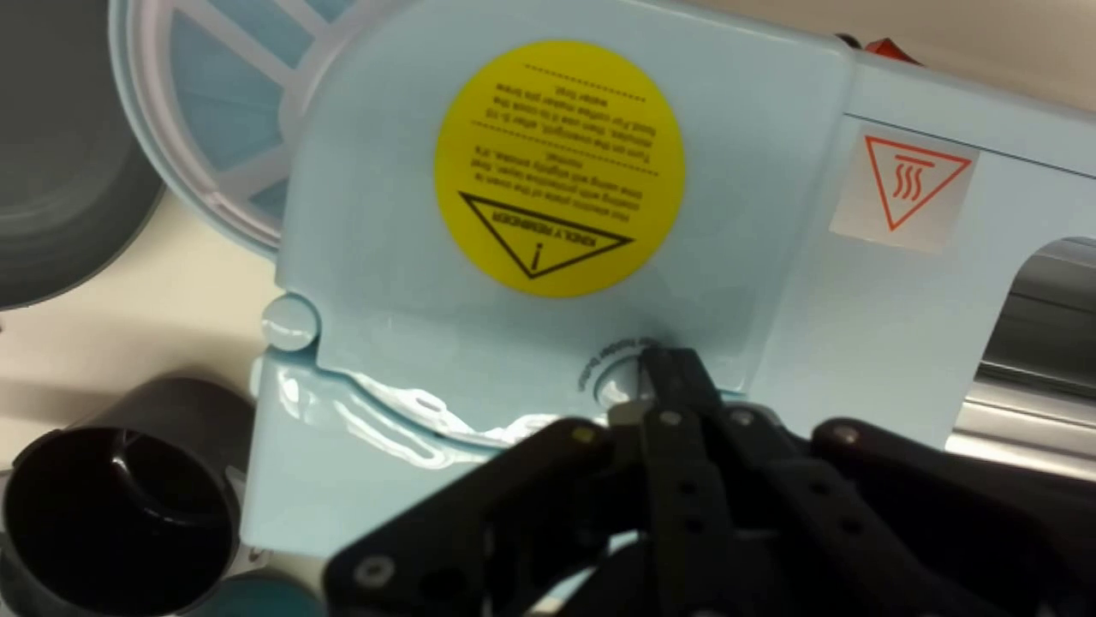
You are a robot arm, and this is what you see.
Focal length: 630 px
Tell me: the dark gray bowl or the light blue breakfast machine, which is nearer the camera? The light blue breakfast machine.
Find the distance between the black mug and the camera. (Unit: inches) Looks like 15.5 inches.
